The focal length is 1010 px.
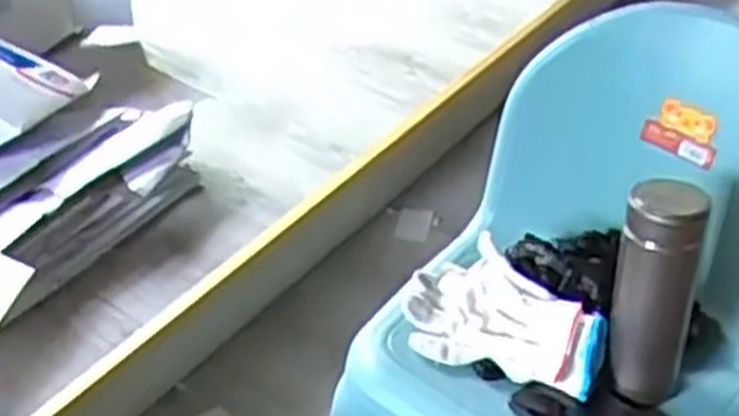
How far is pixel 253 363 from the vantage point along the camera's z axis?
3.894 feet

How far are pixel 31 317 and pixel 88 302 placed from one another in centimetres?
8.6

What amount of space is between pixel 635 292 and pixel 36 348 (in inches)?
23.50

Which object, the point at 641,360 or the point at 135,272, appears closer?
the point at 641,360

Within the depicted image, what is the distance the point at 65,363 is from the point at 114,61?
53.3cm

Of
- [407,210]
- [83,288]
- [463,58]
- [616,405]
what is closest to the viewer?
[616,405]

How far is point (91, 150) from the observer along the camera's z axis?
1.228 m

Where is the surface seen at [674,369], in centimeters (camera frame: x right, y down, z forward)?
(26.0, 13.8, 87.3)

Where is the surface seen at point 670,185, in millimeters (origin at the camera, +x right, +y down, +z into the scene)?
(227, -17, 773)

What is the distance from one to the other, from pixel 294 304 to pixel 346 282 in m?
0.077

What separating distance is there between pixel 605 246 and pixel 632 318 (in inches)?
3.32

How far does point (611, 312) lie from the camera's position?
0.846m

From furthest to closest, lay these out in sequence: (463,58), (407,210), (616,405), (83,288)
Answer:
(463,58), (407,210), (83,288), (616,405)

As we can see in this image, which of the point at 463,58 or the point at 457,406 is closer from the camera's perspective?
the point at 457,406

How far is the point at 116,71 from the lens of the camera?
1.423 m

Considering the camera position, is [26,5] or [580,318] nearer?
[580,318]

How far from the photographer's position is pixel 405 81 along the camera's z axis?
55.98 inches

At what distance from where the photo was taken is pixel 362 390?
2.824 ft

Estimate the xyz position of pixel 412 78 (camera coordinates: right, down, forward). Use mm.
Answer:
(61, -182, 1430)

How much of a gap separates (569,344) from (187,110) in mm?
576

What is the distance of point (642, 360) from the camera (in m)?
0.873

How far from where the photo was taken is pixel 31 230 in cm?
108.0

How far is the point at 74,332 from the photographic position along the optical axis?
3.591 feet
